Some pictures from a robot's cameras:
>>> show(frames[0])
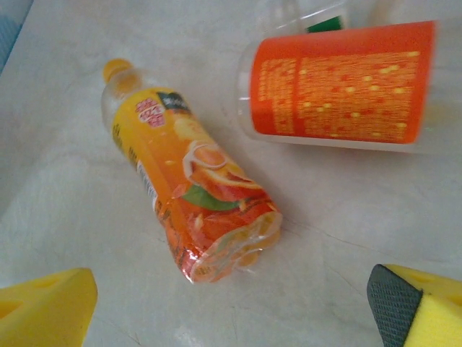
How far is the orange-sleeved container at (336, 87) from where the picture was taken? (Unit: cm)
12.2
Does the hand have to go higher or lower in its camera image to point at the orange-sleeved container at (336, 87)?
up
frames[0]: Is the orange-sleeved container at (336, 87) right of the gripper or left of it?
right
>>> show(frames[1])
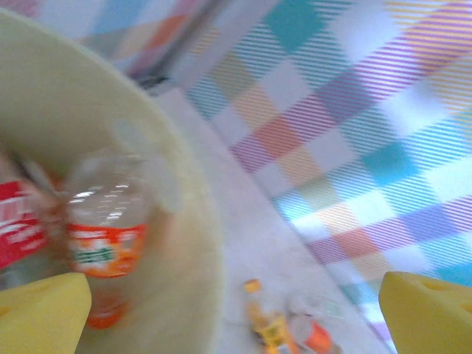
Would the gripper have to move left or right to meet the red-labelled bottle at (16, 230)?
left
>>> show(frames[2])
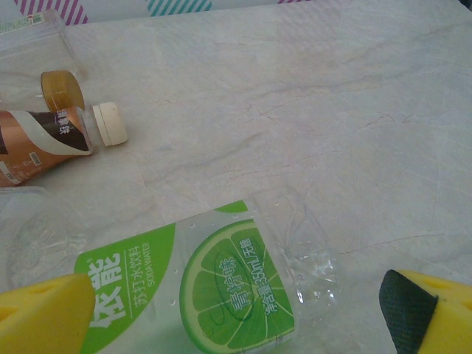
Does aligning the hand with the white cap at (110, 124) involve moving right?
nope
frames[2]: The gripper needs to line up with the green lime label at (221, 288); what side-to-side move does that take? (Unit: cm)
left 0.5
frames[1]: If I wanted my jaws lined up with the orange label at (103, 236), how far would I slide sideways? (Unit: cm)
left 9.2
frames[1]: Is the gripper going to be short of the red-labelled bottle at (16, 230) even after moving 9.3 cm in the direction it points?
nope
